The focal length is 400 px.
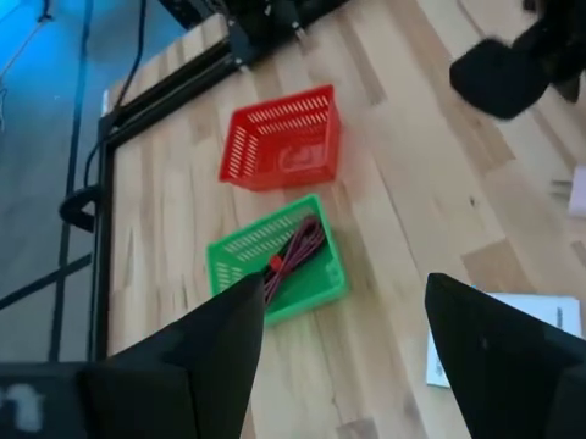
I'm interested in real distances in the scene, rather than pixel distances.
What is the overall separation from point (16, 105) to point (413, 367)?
4205mm

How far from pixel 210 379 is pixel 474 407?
55 millimetres

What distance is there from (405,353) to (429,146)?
0.228 metres

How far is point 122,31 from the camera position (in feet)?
10.294

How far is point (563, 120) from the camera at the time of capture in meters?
0.379

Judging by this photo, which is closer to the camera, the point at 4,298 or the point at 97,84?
the point at 4,298

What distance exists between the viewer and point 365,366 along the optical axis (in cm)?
38.4

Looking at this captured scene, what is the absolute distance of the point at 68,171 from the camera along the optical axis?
264.5 centimetres

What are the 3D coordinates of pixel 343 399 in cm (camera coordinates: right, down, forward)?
(5.0, 17.7, 38.2)

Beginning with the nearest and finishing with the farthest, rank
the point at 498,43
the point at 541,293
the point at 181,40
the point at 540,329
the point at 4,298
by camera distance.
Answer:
the point at 540,329 < the point at 498,43 < the point at 541,293 < the point at 181,40 < the point at 4,298

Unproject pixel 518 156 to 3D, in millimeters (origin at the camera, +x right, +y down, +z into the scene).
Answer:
(229, -64, 388)

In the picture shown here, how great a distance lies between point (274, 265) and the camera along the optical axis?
0.449 meters

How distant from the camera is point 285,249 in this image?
449 mm

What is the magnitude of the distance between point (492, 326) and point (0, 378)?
0.074 metres

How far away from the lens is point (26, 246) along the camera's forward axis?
2.532 m

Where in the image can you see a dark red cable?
[291, 249]

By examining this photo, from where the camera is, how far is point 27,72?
12.264 feet

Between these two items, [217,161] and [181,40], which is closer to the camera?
[217,161]
